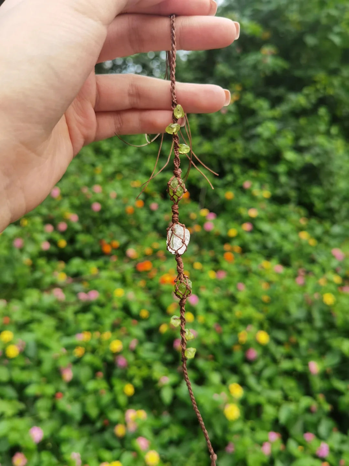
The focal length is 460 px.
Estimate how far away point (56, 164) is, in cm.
33.3
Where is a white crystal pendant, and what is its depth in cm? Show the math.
Position in the image: (177, 239)
Edge pixels: (175, 253), (180, 225)
Apparent span = √((180 - 175)² + (253 - 225)²) = 28 px
Actual span ≈ 1.5 cm
Depth = focal length · actual span / apparent span = 460 · 1.5 / 28 = 24.6 cm
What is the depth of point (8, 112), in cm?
26.3
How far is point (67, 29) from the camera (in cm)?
25.5
